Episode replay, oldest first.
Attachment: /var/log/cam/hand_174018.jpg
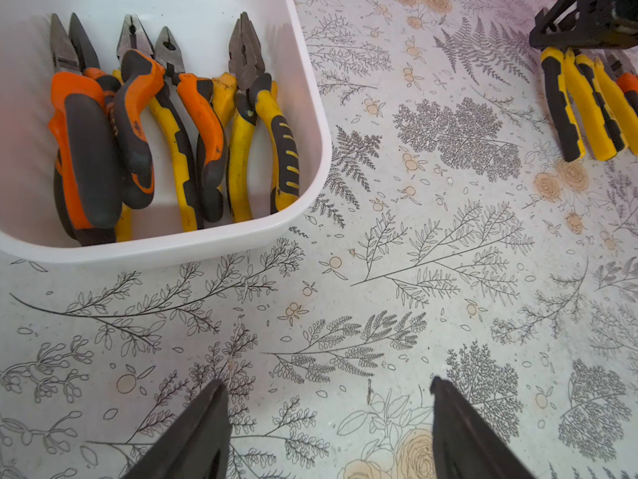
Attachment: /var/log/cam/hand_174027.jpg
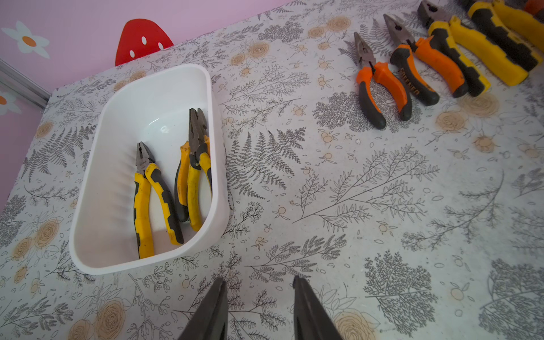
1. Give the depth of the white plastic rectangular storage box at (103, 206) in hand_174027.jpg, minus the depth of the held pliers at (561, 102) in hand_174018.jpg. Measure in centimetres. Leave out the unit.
-7.3
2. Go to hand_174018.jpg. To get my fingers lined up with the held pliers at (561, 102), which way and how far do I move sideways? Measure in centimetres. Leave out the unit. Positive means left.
-22.2
